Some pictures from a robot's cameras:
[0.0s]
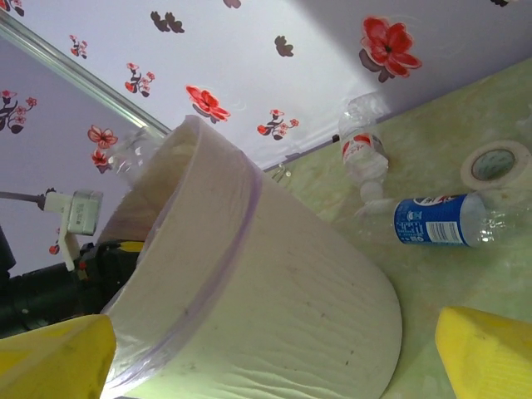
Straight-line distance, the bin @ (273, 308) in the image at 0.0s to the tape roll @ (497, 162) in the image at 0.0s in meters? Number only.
0.291
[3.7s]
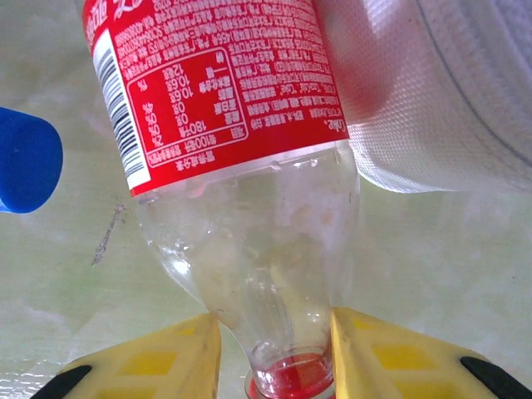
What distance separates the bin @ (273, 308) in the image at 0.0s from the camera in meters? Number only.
0.254
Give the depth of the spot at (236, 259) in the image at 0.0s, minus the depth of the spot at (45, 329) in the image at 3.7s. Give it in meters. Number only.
0.107
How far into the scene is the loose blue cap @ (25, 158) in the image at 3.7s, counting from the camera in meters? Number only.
0.093
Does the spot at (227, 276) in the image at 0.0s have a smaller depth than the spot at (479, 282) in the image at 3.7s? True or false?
false
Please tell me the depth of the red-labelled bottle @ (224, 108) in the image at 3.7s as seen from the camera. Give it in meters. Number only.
0.068
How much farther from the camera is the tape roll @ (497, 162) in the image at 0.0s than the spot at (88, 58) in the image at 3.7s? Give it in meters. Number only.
0.223
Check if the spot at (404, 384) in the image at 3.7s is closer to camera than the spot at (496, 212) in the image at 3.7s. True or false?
true
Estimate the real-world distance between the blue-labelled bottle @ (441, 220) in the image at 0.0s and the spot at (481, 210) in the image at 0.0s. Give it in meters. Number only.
0.040
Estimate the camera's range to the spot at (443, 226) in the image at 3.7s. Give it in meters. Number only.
0.141
